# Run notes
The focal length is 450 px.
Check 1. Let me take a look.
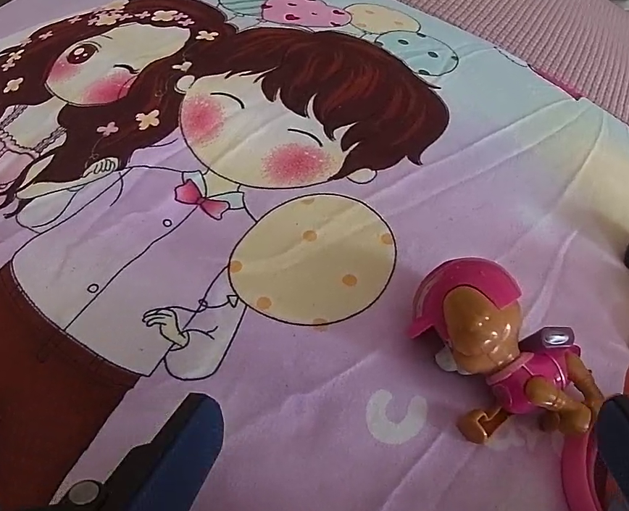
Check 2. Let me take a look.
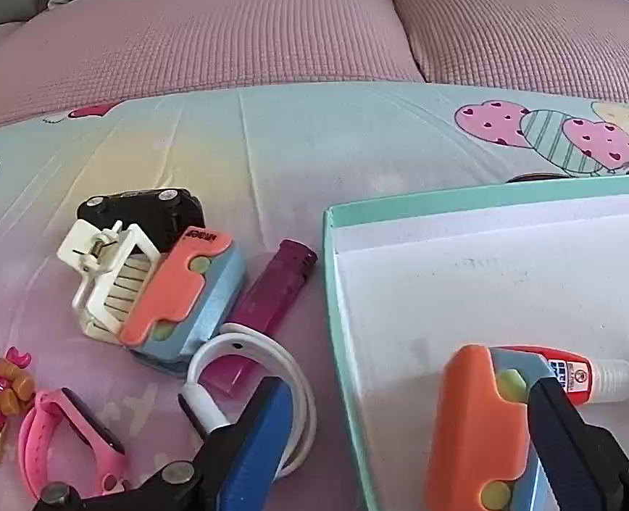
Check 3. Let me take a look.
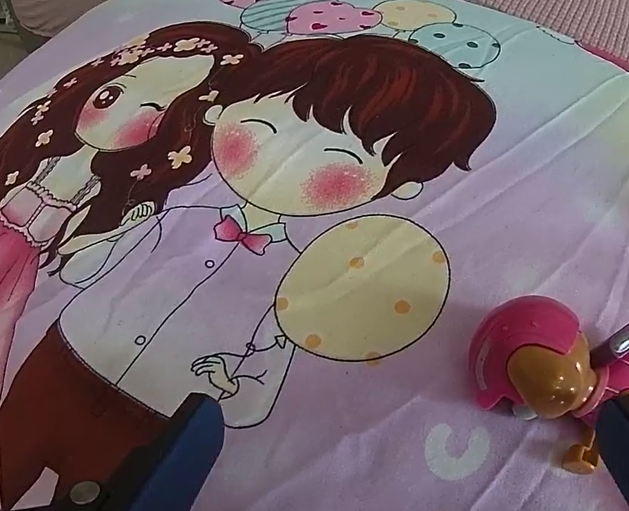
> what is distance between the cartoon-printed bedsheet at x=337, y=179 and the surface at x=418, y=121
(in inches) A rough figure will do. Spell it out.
Two inches.
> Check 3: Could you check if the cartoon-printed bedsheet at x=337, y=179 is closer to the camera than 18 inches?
Yes.
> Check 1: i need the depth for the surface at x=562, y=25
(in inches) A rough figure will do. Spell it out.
Fifteen inches.
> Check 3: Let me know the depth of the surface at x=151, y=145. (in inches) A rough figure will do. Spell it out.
Nine inches.
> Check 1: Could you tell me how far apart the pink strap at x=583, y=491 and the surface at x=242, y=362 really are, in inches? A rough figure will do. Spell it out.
Five inches.
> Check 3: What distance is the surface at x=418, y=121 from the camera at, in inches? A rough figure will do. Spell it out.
Eight inches.
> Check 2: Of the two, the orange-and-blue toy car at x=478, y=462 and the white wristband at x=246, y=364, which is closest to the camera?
The orange-and-blue toy car.
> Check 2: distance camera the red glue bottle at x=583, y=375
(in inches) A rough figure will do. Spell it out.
Six inches.
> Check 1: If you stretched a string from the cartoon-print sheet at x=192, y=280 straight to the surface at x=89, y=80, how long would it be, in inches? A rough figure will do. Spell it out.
Six inches.
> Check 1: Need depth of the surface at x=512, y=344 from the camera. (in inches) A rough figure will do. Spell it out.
Five inches.
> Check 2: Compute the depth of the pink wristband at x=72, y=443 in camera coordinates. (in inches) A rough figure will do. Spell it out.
Seven inches.
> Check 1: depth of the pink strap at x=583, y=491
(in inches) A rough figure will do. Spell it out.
Five inches.
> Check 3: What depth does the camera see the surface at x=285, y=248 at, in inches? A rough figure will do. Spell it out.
Seven inches.
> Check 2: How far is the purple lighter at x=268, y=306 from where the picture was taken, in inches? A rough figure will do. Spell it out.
Eight inches.
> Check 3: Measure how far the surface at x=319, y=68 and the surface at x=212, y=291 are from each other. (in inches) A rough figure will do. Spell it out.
Five inches.
